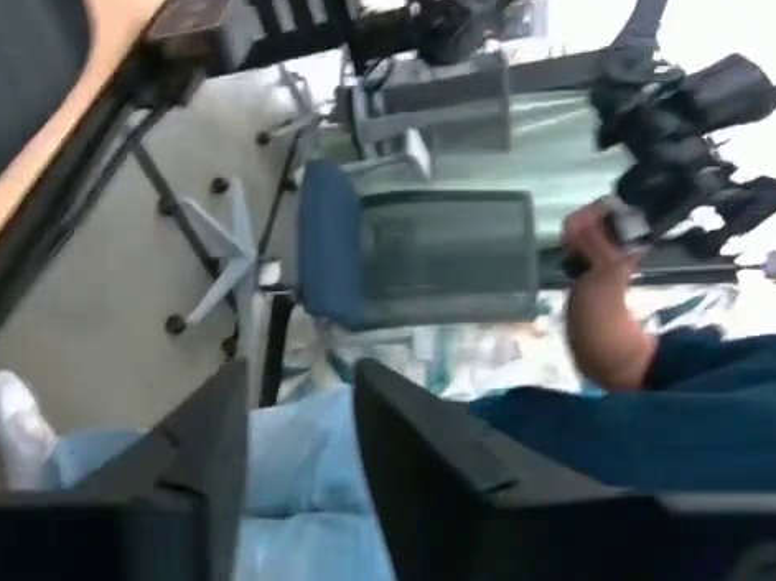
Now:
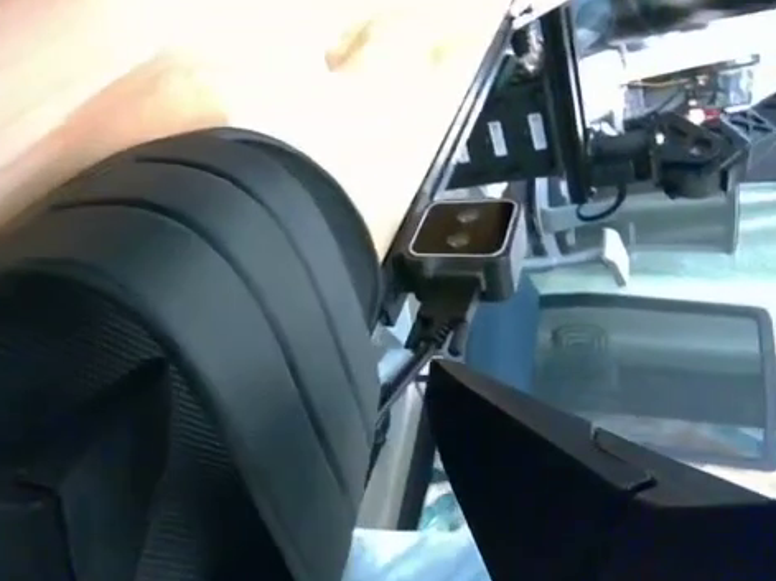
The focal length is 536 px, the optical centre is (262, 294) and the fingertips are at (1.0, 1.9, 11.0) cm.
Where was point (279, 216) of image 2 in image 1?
out of view
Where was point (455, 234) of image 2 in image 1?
[188, 19]
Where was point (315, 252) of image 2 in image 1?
out of view
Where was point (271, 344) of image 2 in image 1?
out of view
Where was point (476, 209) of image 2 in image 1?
[207, 1]
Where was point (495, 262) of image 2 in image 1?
[215, 34]
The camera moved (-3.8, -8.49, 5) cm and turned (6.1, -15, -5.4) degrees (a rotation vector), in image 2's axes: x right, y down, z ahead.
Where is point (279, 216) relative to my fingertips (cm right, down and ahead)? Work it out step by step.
In image 1: out of view, so can't triangulate
Depth ≈ 10.7 cm
Right of the camera = (x − centre x) × depth ÷ focal length = (279 − 262) × 10.7 ÷ 536 = 0.3 cm
Down from the camera = (y − centre y) × depth ÷ focal length = (216 − 294) × 10.7 ÷ 536 = -1.6 cm
From the fingertips = (right, down, depth) − fingertips = (0.3, -1.6, 10.7) − (1.0, 1.9, 11.0) = (-0.7, -3.5, -0.3) cm
Between the fingers? no
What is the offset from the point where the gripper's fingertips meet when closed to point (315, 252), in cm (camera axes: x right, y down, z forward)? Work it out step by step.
In image 1: out of view, so can't triangulate
Depth ≈ 11.4 cm
Right of the camera = (x − centre x) × depth ÷ focal length = (315 − 262) × 11.4 ÷ 536 = 1.1 cm
Down from the camera = (y − centre y) × depth ÷ focal length = (252 − 294) × 11.4 ÷ 536 = -0.9 cm
From the fingertips = (right, down, depth) − fingertips = (1.1, -0.9, 11.4) − (1.0, 1.9, 11.0) = (0.1, -2.8, 0.4) cm
Between the fingers? no
